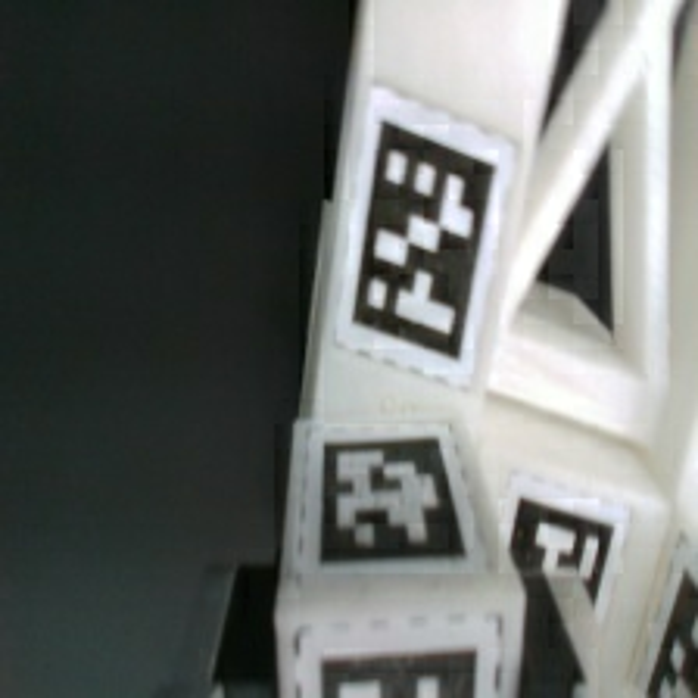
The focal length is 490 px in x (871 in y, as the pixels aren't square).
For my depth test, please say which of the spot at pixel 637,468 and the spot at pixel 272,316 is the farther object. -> The spot at pixel 272,316.
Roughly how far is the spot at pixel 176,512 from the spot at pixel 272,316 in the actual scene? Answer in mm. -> 60 mm.
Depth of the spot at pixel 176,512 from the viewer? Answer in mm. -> 195 mm.
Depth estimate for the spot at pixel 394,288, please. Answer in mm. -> 88 mm.
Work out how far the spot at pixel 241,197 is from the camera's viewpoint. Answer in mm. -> 176 mm.
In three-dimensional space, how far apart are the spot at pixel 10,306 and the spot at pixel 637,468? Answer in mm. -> 200 mm.
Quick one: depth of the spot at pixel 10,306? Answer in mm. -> 179 mm.
